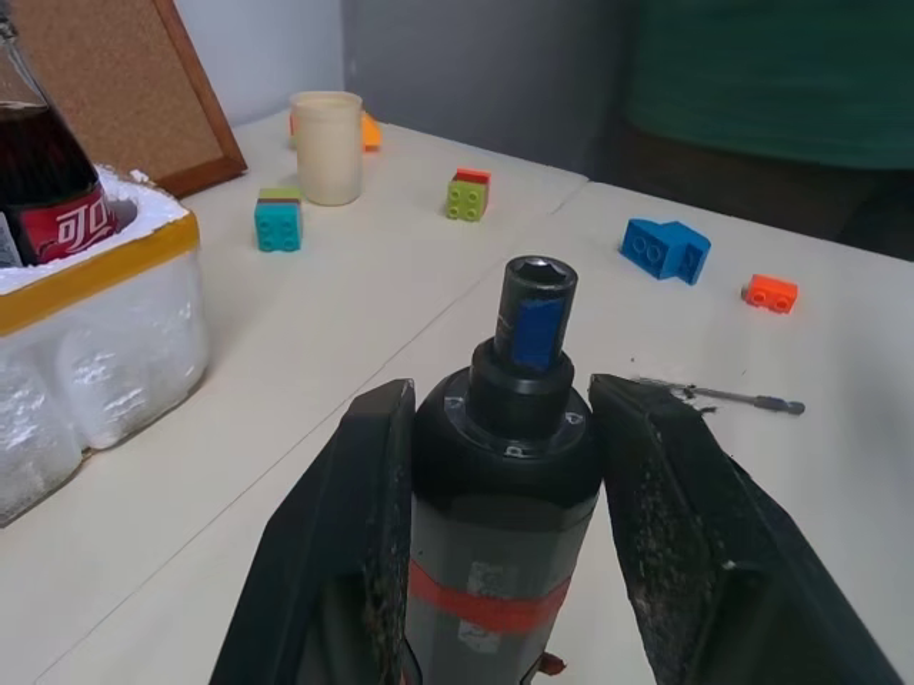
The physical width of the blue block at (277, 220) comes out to 1.3 in.
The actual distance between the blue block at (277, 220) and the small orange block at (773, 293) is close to 14.8 in.
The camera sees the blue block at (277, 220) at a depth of 16.9 in.
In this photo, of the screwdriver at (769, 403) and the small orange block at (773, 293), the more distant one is the small orange block.
